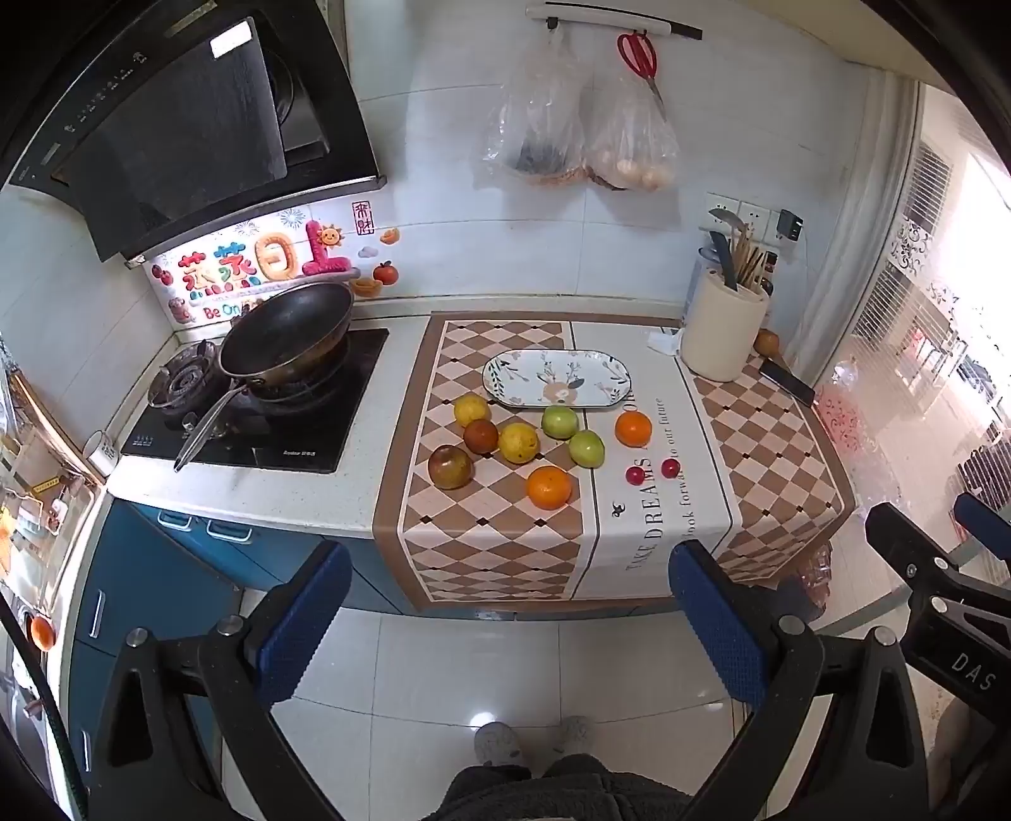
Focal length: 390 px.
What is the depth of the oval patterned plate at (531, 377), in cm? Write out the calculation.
Actual span ≈ 28.3 cm
Edges: (483, 378), (630, 378)
Span in pixels = 630 − 483 = 147 px
Depth = focal length × actual span / span in pixels = 390 × 28.3 / 147 = 75.1 cm
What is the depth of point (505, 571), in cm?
61.8
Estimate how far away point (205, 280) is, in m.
0.782
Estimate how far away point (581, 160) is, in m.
0.584
